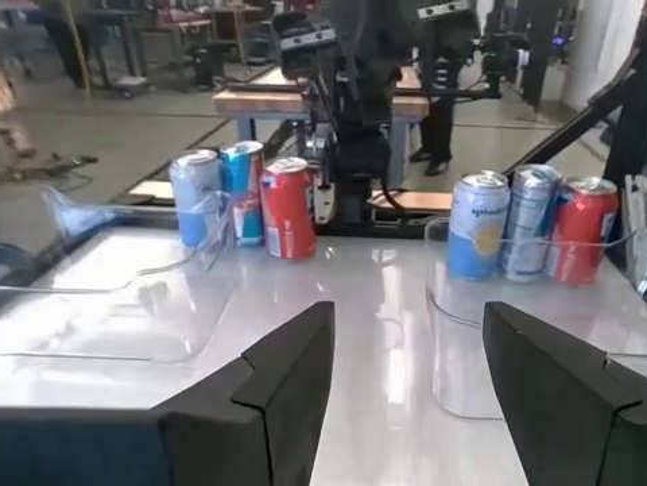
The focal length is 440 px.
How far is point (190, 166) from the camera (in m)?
0.534
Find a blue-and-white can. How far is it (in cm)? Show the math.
Location: (194, 168)
Endpoints: (191, 152), (207, 235)
Size in the image = sqrt((207 - 191)^2 + (235 - 152)^2) = 85 px
Real size ≈ 10.8 cm
Distance = focal length * real size / size in the image = 440 * 10.8 / 85 = 55.9 cm
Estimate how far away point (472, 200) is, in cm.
49.6
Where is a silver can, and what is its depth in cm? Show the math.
Location: (537, 184)
Endpoints: (519, 282), (539, 165)
Size in the image = sqrt((539 - 519)^2 + (282 - 165)^2) = 119 px
Real size ≈ 14.2 cm
Distance = focal length * real size / size in the image = 440 * 14.2 / 119 = 52.5 cm
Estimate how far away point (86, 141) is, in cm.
387.3
